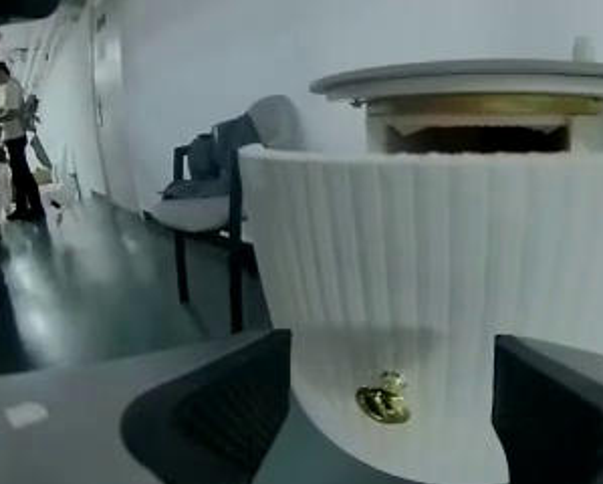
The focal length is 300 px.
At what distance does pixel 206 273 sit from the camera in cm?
155.1

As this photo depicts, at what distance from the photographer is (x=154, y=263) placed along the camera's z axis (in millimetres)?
1732

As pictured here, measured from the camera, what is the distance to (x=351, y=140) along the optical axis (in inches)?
38.75

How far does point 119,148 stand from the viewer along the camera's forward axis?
2.56 m

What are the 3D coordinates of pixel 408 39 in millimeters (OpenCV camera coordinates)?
(286, -592, 719)

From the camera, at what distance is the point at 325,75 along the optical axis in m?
0.96

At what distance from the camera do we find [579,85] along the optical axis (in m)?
0.16

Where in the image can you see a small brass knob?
(384, 400)

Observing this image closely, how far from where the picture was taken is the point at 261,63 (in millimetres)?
1142

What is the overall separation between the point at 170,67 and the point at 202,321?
1.42m

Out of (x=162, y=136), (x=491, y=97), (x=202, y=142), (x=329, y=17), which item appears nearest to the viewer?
(x=491, y=97)

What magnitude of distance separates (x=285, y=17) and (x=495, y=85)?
3.559 feet

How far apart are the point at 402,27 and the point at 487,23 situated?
10.10 inches

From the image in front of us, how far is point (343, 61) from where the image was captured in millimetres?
891

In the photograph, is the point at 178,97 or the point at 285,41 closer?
the point at 285,41

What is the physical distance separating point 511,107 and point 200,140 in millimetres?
1202

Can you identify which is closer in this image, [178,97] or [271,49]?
[271,49]

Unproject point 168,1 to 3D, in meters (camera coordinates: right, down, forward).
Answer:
(-0.888, -1.353, 1.479)
